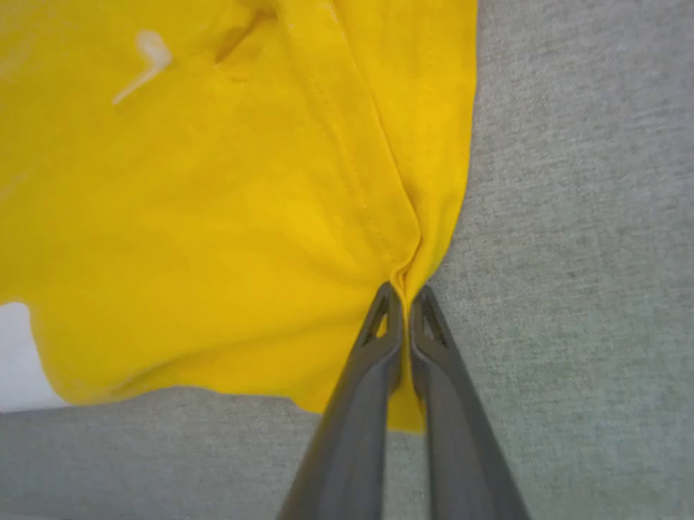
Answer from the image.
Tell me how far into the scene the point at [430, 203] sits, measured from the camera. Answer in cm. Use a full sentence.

The estimated depth of the point at [430, 203] from the camera is 9.2 cm.

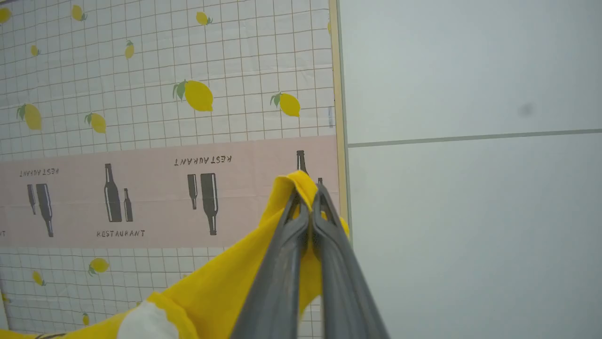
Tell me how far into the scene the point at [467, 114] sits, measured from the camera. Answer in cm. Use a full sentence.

The estimated depth of the point at [467, 114] from the camera is 73.2 cm.

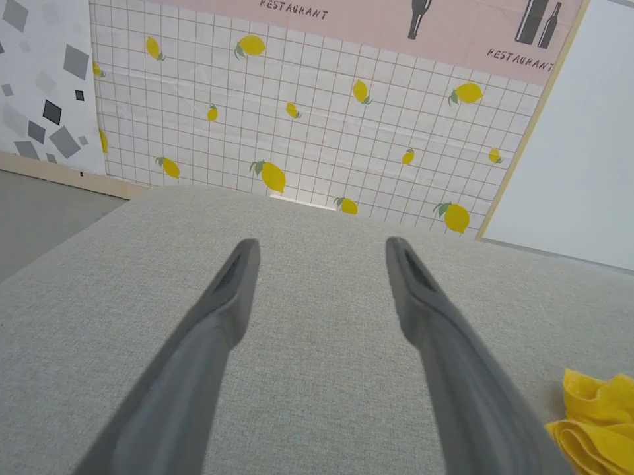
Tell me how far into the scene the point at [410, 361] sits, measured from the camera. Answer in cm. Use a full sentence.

The estimated depth of the point at [410, 361] from the camera is 26.7 cm.

